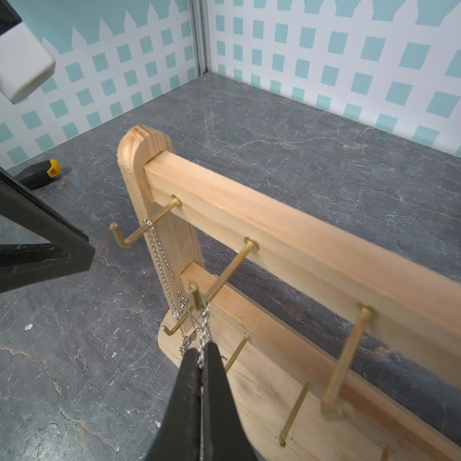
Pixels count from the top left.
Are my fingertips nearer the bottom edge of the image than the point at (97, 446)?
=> no
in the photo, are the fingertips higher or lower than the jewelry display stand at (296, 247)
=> lower
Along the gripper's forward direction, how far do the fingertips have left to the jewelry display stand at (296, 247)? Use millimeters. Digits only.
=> 13
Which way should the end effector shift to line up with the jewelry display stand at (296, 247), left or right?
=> right
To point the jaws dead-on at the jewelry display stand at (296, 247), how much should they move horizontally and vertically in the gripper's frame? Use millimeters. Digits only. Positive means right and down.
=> [32, -42]
